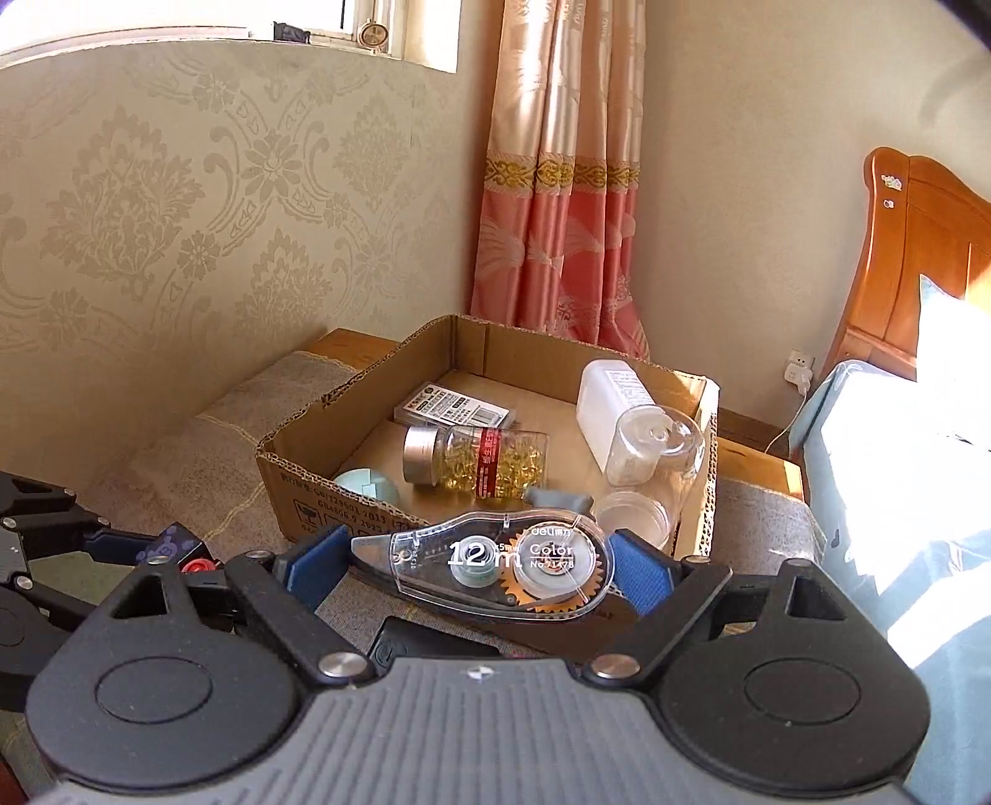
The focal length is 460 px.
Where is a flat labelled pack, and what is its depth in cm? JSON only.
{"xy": [453, 406], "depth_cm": 38.5}
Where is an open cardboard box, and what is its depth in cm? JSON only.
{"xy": [304, 490], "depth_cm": 24.1}
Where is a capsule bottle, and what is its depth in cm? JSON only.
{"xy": [477, 462], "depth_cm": 28.4}
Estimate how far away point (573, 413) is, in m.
0.414
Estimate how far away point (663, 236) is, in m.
1.186
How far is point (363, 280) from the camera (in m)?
0.604
